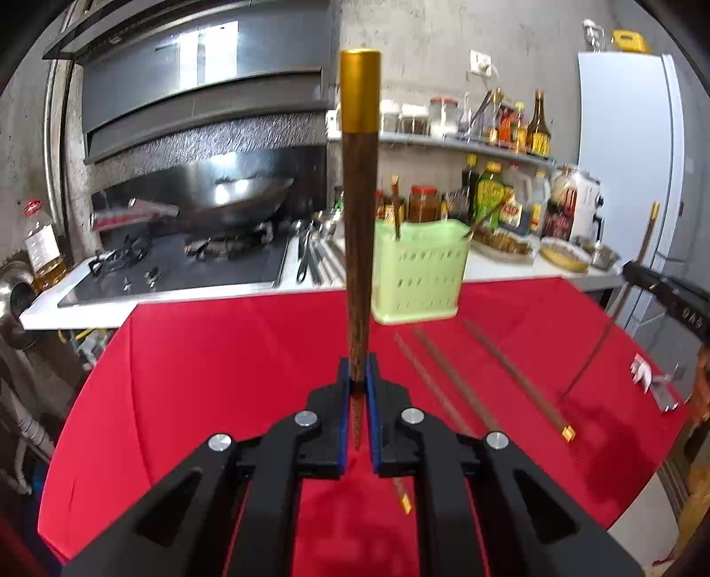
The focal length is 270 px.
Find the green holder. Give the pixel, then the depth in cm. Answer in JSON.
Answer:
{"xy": [419, 274], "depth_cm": 38.1}

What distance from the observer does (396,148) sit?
768 millimetres

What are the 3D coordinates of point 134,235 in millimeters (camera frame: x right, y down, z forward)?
(-817, -236, 753)

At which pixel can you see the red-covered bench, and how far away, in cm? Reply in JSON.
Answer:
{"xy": [222, 355], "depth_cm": 34.3}

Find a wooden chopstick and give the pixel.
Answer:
[358,249]

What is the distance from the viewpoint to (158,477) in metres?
0.18

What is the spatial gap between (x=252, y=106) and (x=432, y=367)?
0.80 meters

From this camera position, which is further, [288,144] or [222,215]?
[288,144]

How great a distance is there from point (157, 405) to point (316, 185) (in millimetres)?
741

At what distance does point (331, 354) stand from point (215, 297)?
0.872 feet

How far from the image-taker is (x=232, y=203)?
47.1 centimetres

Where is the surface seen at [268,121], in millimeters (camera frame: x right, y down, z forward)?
(-259, -534, 671)

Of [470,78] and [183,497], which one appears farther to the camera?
[470,78]

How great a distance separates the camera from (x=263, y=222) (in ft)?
2.06

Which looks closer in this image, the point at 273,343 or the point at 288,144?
the point at 273,343

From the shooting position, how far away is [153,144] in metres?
0.62

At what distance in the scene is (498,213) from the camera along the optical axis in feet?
2.83

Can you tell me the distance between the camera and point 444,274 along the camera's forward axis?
389mm

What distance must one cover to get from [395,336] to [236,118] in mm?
768

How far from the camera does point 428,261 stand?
0.37 meters
